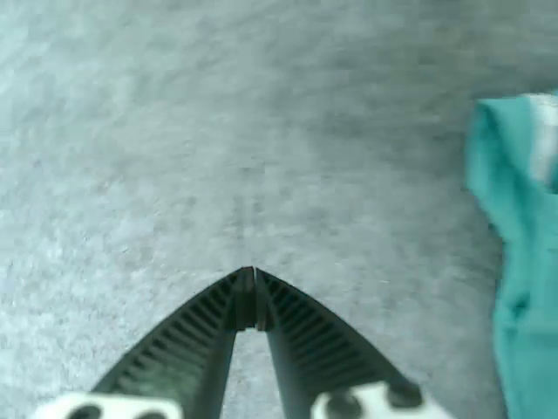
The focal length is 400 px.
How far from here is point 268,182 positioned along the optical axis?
0.602ft

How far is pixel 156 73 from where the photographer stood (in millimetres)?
166

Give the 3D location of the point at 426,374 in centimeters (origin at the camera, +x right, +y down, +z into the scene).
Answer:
(8.0, 8.7, 20.6)

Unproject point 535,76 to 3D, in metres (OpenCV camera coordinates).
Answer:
(0.111, -0.055, 0.167)

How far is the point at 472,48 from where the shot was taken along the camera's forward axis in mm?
163

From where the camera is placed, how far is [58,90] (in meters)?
0.168

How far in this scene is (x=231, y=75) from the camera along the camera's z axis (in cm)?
16.7

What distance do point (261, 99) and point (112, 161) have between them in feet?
0.237

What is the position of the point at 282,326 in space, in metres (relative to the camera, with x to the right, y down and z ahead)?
(0.003, 0.032, 0.104)

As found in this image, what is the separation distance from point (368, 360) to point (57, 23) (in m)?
0.171

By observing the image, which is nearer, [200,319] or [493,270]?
[200,319]

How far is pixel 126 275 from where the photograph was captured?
192 millimetres

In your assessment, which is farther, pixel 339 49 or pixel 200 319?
pixel 339 49

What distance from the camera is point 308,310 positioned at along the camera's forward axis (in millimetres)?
110

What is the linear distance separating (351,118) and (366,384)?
0.120 m

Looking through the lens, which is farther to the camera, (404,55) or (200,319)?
(404,55)

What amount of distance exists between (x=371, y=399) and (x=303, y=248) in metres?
0.119

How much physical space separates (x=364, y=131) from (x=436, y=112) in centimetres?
3.1

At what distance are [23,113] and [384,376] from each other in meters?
0.175

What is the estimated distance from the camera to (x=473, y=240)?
0.643 ft

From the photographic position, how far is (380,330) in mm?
206
